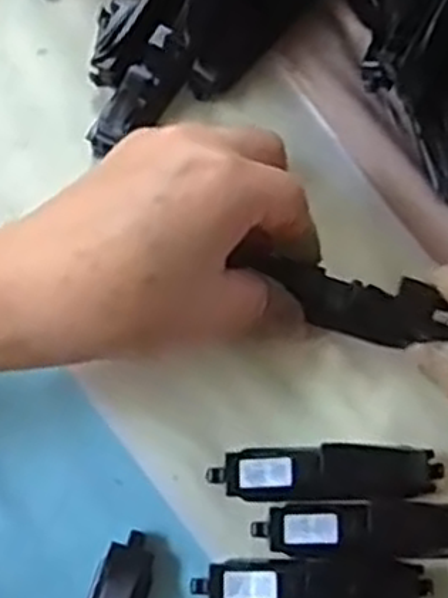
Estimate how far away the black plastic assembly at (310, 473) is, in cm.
32.8
